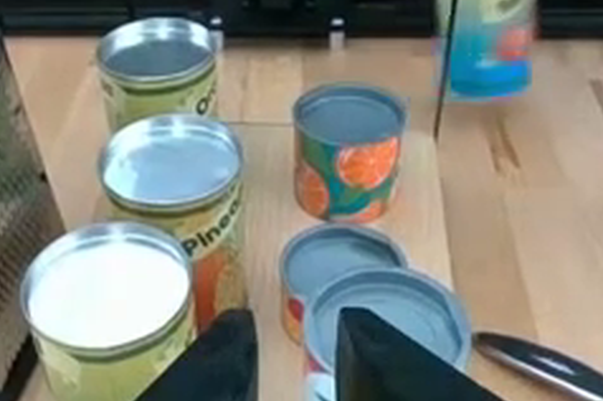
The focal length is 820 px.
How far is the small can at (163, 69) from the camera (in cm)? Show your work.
Real span ≈ 6.5 cm
Edge pixels: (100, 80), (217, 61)
Span in pixels = √((217 - 100)² + (80 - 61)²) = 119 px
Depth = focal length × real span / span in pixels = 820 × 6.5 / 119 = 44.8 cm
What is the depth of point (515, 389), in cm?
44.5
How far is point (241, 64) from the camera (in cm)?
71.7
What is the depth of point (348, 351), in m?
0.10
